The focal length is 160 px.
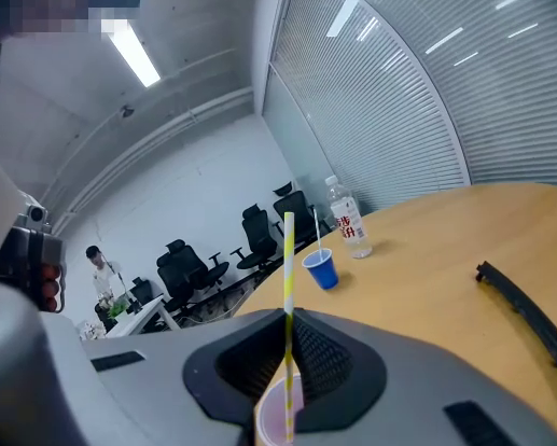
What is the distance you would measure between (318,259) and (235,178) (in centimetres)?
253.1

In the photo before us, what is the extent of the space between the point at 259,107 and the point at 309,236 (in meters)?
2.152

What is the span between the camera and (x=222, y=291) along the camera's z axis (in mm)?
2623

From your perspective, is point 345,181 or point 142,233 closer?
point 345,181

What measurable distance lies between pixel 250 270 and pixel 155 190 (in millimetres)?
2206

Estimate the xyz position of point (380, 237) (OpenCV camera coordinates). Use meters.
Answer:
(0.312, 0.043, 0.442)

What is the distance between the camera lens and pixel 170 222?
2602 millimetres

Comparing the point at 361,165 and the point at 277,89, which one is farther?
the point at 277,89

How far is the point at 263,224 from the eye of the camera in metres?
2.448

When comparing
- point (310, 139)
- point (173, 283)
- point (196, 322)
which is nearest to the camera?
point (310, 139)

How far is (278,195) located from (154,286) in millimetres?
2867

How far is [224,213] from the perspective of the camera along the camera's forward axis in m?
2.669

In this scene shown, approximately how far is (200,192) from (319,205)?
1.930 m

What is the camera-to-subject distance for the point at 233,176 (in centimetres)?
263.5

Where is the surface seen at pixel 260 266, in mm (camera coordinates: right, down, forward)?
(-278, 649, 2385)

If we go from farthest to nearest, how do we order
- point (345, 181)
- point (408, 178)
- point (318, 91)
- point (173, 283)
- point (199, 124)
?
point (199, 124) → point (173, 283) → point (345, 181) → point (318, 91) → point (408, 178)

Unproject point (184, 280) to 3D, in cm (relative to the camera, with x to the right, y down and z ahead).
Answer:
(-146.7, 87.7, 229.4)

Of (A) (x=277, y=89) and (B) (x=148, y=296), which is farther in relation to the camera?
(B) (x=148, y=296)

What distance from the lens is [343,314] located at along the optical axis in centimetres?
25.9

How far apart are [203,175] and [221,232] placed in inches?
39.61

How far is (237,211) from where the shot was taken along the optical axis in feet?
8.810

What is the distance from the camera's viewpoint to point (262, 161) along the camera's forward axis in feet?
8.677

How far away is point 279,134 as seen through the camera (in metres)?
2.252
